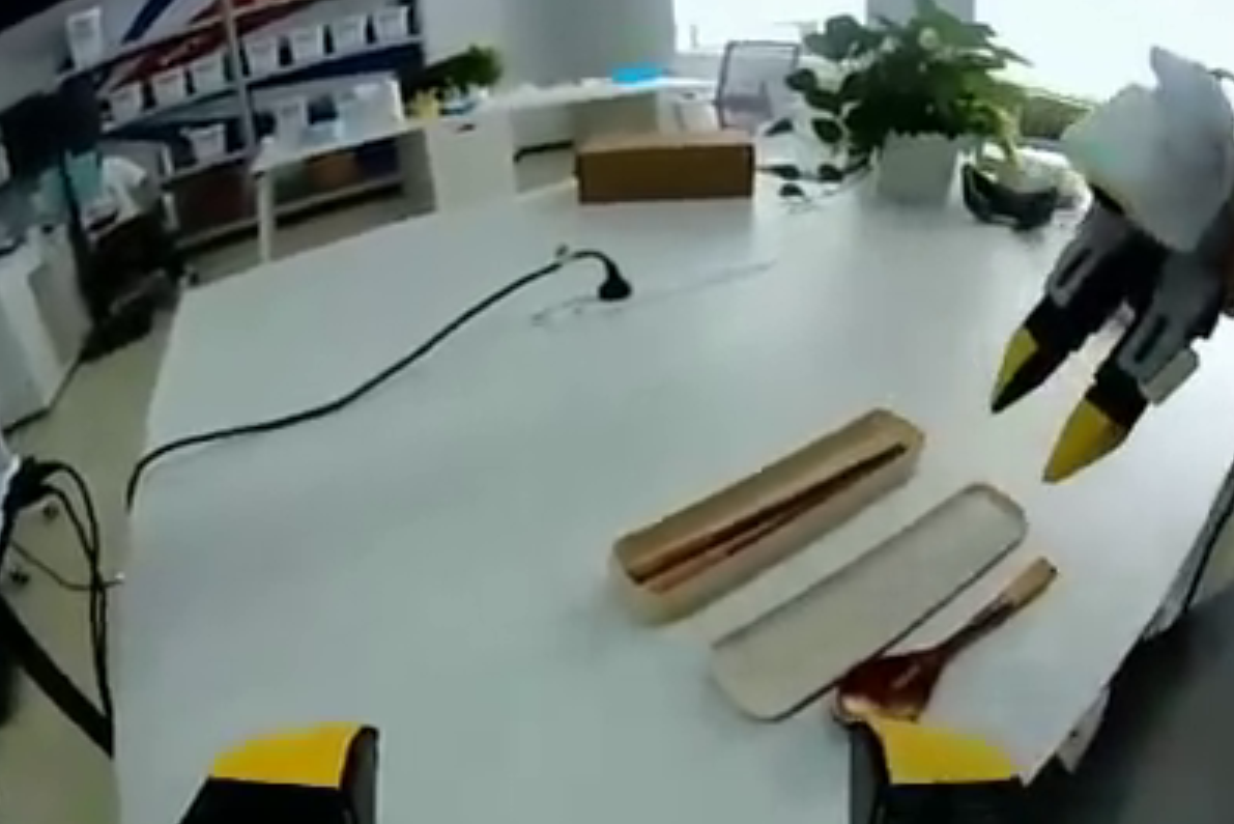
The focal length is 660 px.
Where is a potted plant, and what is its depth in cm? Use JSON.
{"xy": [912, 82], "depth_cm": 86.8}
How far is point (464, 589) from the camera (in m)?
0.373
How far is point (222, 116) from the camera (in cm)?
412.4
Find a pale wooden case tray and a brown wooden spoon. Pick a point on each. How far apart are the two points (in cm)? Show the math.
Pale wooden case tray: pixel (763, 511), depth ≈ 39.2 cm
Brown wooden spoon: pixel (937, 654), depth ≈ 30.2 cm
Difference across the image ≈ 10.3 cm
Depth difference = 39.2 − 30.2 = 9.0 cm
Distance = √(difference across the image² + depth difference²) = √(10.3² + 9.0²) = 13.7 cm
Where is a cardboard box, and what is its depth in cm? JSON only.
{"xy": [663, 166], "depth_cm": 99.3}
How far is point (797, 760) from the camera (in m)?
0.269
